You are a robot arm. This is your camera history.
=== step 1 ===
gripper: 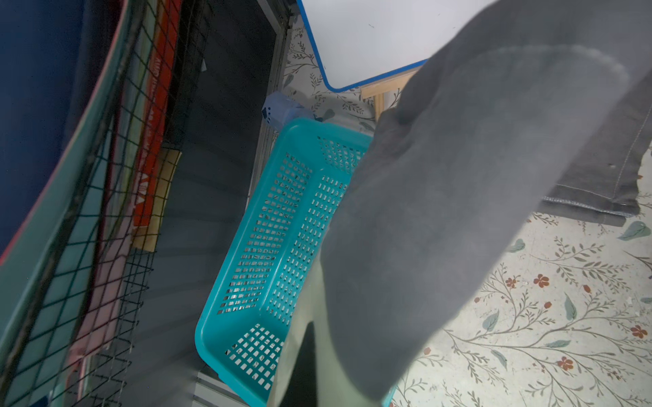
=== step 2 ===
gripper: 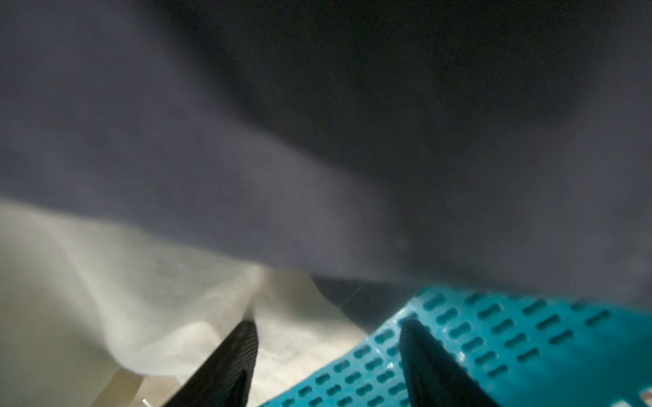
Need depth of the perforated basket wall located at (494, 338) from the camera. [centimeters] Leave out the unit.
10.3

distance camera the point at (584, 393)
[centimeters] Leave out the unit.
9.8

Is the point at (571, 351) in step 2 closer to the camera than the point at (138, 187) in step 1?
Yes.

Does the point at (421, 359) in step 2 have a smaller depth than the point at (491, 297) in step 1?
Yes.

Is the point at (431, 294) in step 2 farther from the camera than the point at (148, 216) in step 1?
No.

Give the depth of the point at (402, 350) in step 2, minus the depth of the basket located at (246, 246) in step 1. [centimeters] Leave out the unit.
-24.8

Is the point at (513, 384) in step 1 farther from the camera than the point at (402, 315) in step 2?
Yes.

